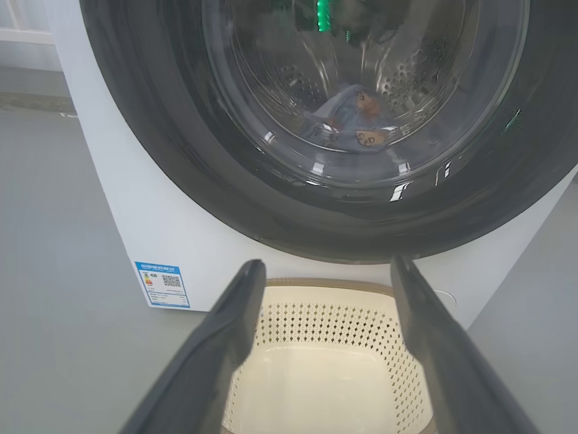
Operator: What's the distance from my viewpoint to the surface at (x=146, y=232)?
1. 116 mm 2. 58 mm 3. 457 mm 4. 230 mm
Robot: 3. 457 mm
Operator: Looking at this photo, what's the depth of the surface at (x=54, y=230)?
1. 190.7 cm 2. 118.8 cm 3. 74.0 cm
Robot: 3. 74.0 cm
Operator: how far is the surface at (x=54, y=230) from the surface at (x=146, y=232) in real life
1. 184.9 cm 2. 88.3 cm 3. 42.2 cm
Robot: 3. 42.2 cm
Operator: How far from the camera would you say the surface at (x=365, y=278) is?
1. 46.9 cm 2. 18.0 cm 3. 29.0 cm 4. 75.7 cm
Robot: 1. 46.9 cm
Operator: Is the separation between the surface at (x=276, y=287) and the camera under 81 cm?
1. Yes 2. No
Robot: 1. Yes
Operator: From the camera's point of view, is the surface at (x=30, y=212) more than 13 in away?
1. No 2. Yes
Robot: 2. Yes
